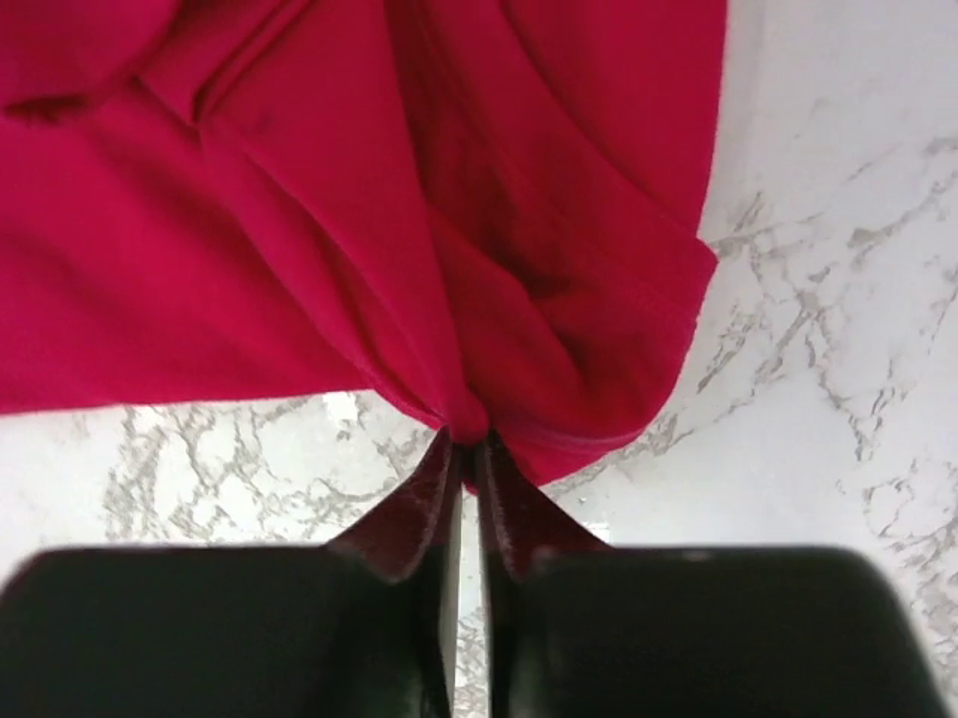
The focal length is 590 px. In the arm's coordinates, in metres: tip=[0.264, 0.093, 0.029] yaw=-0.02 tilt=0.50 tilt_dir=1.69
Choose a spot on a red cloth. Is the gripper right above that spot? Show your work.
Red cloth: at (430, 202)
Spot straight below the gripper: (474, 409)
Gap right in the image ≈ -0.009 m
Gap up in the image ≈ 0.058 m
Image right, in the arm's axes = (cos(yaw), sin(yaw)) = (cos(-0.02), sin(-0.02)) = (1.000, -0.020)
Image up, in the arm's axes = (-sin(yaw), cos(yaw)) = (0.020, 1.000)
Move = gap right * image right + gap up * image up = -0.009 * (1.000, -0.020) + 0.058 * (0.020, 1.000) = (-0.008, 0.058) m
Goal = tip + move = (0.264, 0.093) + (-0.008, 0.058) = (0.256, 0.151) m
Length of the move = sqrt((-0.008)^2 + 0.058^2) = 0.059 m
Lined up (within 0.02 m)? 0.059 >= 0.02, so no
